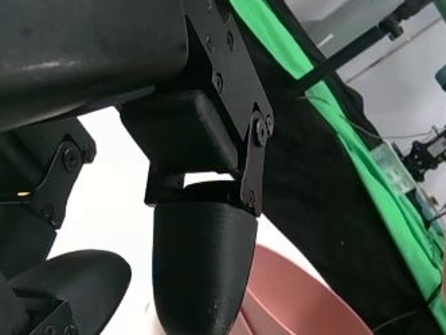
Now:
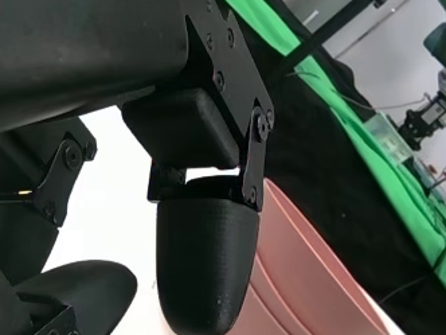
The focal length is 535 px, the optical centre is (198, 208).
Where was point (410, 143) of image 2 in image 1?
[414, 174]
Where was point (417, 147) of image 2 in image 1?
[420, 178]
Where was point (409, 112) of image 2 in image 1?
[415, 143]
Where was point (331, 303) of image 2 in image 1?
out of view
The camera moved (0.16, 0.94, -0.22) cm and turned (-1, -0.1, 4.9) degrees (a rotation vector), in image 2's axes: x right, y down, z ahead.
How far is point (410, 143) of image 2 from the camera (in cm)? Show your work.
Match in image 1: (414, 174)
Lens distortion: small
With the camera's turn undone = (414, 174) rotated by (1, 0.1, -4.9) degrees = (411, 146)
Disparity in y = 146 - 143 = 3 px, too small to triangulate
Depth: about 146.9 cm
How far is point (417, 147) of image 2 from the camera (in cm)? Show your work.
Match in image 1: (420, 178)
Lens distortion: small
With the camera's turn undone = (420, 178) rotated by (1, 0.1, -4.9) degrees = (418, 150)
Disparity in y = 150 - 147 = 3 px, too small to triangulate
Depth: about 149.8 cm
